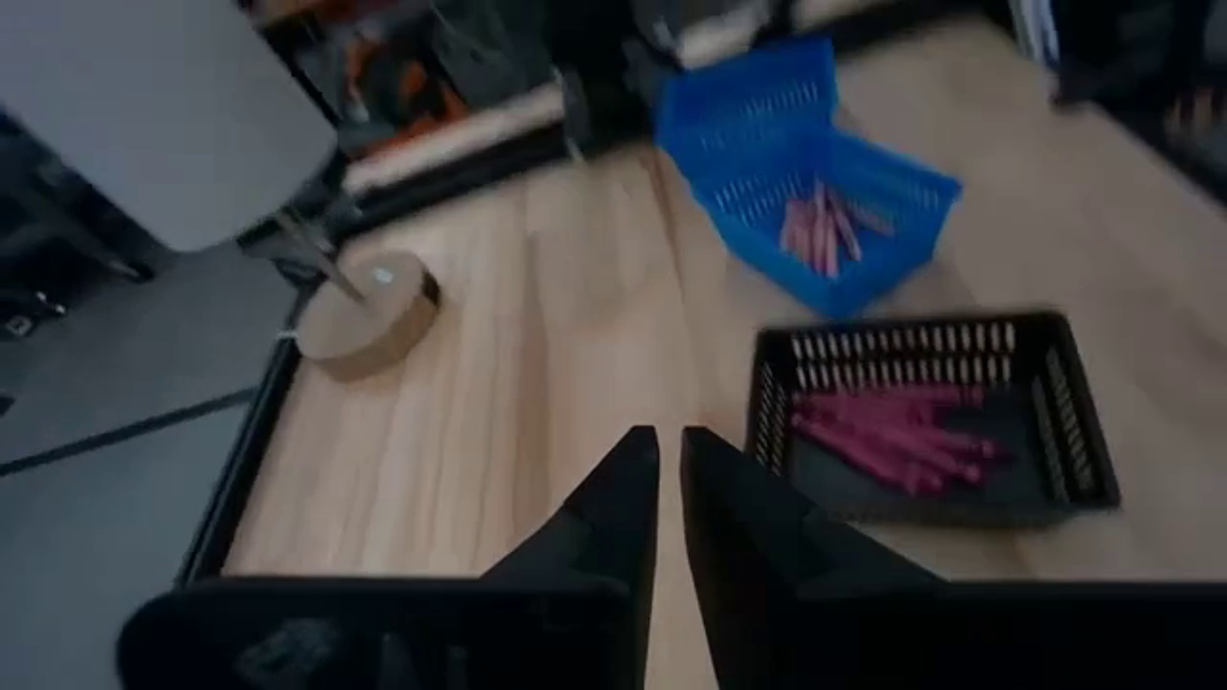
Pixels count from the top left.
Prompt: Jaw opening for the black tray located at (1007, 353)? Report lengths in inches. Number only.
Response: 4.3

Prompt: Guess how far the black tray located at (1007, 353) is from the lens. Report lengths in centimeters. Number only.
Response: 33.8

